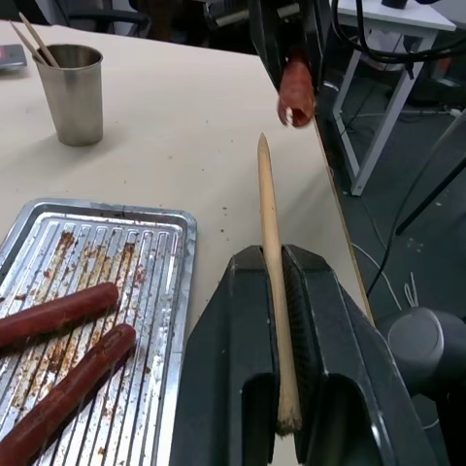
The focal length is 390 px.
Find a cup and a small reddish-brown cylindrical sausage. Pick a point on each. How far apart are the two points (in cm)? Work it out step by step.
Cup: pixel (73, 84), depth ≈ 35.8 cm
Small reddish-brown cylindrical sausage: pixel (45, 317), depth ≈ 23.1 cm
Difference across the image ≈ 19.6 cm
Depth difference = 35.8 - 23.1 = 12.7 cm
Straight-line distance = √(difference across the image² + depth difference²) = √(19.6² + 12.7²) = 23.4 cm
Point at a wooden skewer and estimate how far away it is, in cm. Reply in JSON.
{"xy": [288, 416], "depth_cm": 6.4}
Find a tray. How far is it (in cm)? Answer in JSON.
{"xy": [64, 247], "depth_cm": 29.8}
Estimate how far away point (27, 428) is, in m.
0.19
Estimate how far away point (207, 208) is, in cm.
35.9
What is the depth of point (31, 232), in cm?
30.3
